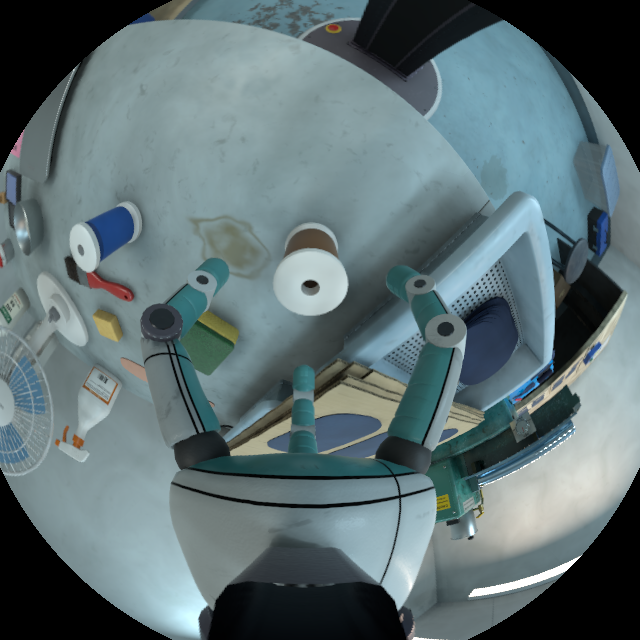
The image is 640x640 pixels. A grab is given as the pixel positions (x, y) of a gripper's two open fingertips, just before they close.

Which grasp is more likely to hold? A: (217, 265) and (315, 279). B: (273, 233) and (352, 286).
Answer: B

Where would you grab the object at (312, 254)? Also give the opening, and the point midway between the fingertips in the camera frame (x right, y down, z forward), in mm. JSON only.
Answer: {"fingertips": [[265, 266], [356, 268]], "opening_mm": 72, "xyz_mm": [-7, -41, 161]}

